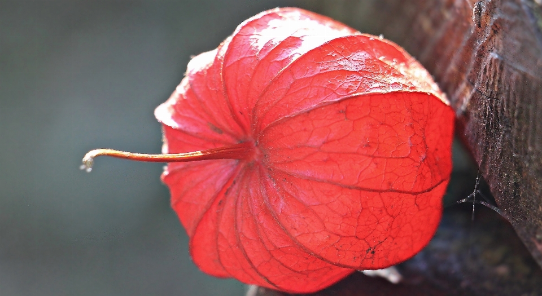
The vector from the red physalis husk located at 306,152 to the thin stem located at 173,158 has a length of 2 cm.
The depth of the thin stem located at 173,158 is 10 cm.
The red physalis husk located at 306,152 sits 9 cm from the camera.
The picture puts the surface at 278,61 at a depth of 10 cm.
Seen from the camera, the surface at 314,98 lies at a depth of 9 cm.
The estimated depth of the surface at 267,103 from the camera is 10 cm.
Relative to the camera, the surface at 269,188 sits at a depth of 10 cm.
